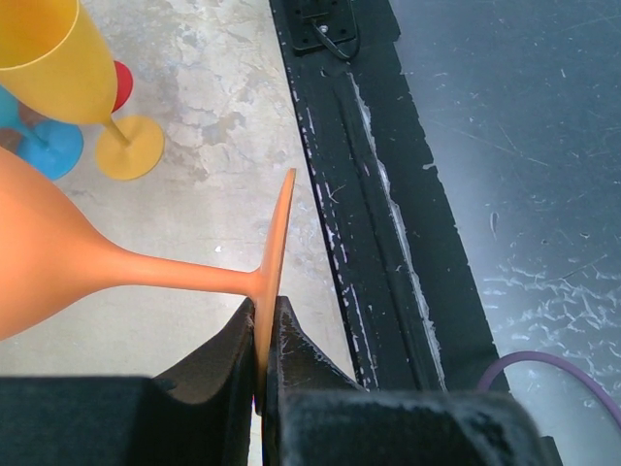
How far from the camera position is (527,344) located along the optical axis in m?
0.34

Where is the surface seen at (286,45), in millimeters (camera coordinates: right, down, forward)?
(-26, -201, 446)

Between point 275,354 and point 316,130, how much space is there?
0.34m

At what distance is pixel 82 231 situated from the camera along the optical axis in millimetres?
119

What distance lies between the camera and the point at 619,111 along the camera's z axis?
1.290 ft

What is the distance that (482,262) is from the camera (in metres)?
0.36

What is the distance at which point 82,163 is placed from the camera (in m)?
0.42

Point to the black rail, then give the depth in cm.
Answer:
(359, 194), 38.7 cm

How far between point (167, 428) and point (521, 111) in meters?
0.44

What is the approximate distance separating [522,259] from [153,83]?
1.329 ft

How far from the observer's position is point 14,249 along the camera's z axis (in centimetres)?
10.6

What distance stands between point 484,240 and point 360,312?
0.404 feet

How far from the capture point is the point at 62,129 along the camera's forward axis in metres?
0.43

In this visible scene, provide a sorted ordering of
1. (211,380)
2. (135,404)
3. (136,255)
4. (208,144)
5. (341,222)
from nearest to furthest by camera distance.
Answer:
(135,404) → (211,380) → (136,255) → (341,222) → (208,144)

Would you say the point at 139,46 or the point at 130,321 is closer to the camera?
the point at 130,321

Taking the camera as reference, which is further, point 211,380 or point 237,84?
point 237,84

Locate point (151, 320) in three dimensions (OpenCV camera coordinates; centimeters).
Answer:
(-14.2, 7.9, 36.6)

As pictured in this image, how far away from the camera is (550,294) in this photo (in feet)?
1.14
